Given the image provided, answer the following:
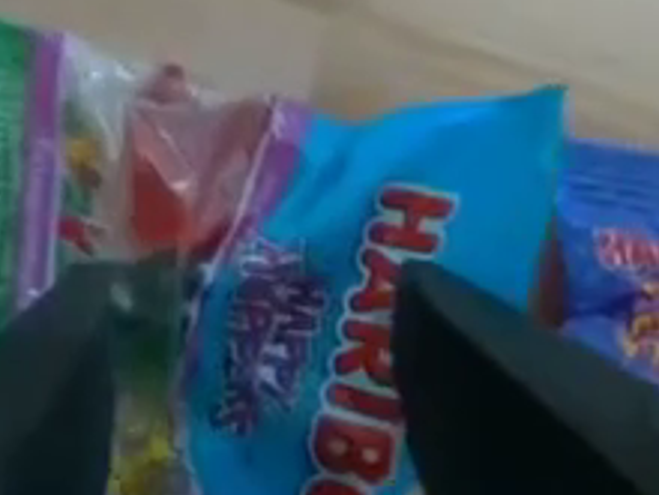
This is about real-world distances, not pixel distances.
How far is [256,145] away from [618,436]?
6.4 centimetres

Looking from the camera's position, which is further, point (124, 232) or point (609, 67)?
point (609, 67)

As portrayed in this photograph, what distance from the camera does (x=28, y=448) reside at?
0.210 feet

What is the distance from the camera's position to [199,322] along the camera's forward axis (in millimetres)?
122

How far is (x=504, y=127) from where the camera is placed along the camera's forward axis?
0.402ft

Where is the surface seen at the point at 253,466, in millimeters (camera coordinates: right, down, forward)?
(-10, 27, 123)

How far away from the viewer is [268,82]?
0.464 ft

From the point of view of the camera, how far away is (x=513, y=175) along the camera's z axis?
122 mm

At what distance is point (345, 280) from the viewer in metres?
0.121

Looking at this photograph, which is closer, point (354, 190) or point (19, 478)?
point (19, 478)

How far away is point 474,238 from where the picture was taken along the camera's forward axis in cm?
12.0

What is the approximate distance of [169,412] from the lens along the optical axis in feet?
0.404

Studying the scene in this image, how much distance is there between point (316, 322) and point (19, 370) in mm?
51

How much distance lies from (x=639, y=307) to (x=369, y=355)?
5.1 centimetres

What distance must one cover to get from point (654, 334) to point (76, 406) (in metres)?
0.101

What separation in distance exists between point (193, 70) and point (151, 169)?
0.023 metres

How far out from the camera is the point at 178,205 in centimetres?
12.2

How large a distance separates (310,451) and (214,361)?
0.052 ft

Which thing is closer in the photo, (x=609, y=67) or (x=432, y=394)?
(x=432, y=394)

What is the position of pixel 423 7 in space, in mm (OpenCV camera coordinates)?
(14, -36, 149)

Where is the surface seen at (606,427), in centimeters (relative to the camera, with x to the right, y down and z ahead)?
(1.9, 1.3, 7.5)

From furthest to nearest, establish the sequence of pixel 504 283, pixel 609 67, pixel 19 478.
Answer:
pixel 609 67
pixel 504 283
pixel 19 478

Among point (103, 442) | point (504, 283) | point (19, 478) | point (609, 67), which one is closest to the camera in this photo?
point (19, 478)
